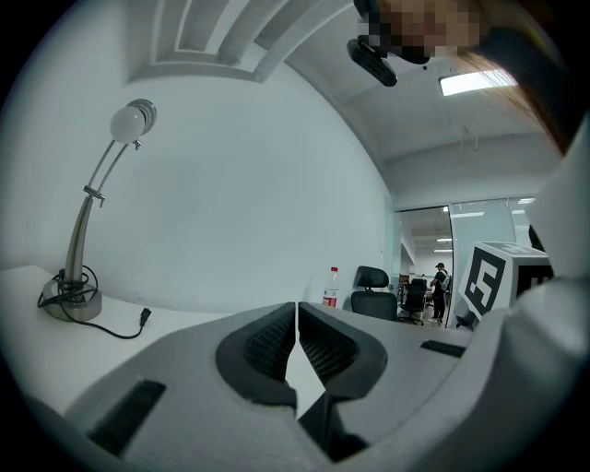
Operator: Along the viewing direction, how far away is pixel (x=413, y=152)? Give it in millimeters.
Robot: Around 2022 mm
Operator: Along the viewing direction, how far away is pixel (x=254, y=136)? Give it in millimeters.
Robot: Around 521 mm
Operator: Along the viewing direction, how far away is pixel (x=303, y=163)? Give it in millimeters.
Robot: Around 709 mm
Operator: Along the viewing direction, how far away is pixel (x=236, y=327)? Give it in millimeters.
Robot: Around 62 mm
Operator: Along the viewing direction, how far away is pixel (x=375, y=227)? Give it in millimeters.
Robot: Around 1409 mm
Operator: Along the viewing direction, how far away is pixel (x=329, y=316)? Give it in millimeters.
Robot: Around 78 mm
